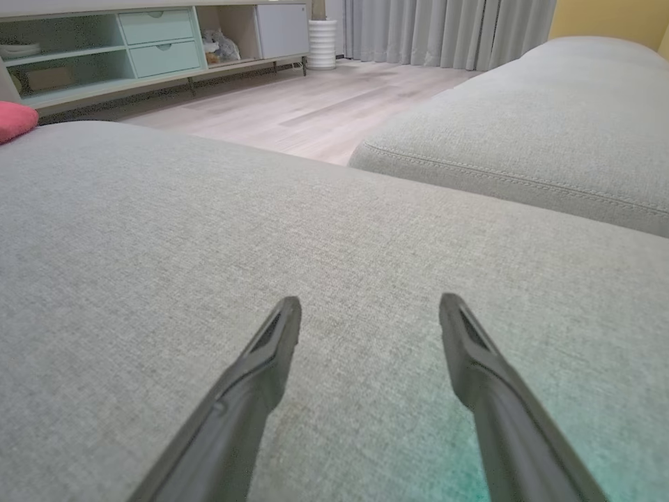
How far is pixel (608, 201) from the low cabinet near (127, 42)? Measure in centimeters. Just the number.
221.5
is the low cabinet near (127, 42) closer than 300 cm to the camera
(Y/N)
Y.
What's the z-distance of pixel (83, 302) from the camera? Measure in centimeters. Just the number.
14.8
How long would a straight line from pixel (105, 155) to pixel (619, 262) be? Measure in centimeters. Just the number.
39.0
Can you tell if pixel (292, 399) is closer to the camera than pixel (619, 262)? (Y/N)
Y.
What's the distance from my viewpoint to pixel (152, 350)? Measure in centimeters. Just the number.
12.4
How far does the camera sit from pixel (105, 155)? Measure in centimeters. Just the number.
32.1
